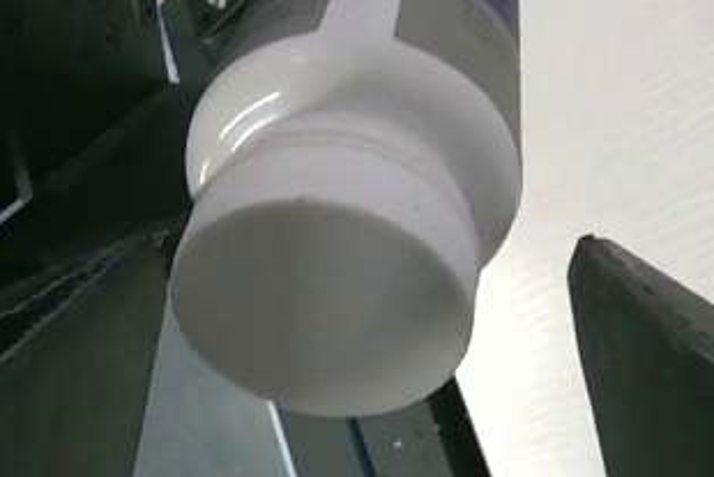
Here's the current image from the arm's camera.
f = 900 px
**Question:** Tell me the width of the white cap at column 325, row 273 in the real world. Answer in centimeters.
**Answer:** About 3.7cm

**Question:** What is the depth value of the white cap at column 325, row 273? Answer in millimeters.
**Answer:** About 109mm

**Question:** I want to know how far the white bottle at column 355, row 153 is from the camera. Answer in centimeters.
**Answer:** About 10.7cm

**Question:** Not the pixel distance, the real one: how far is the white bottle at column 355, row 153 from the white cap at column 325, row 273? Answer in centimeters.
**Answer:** About 1.5cm

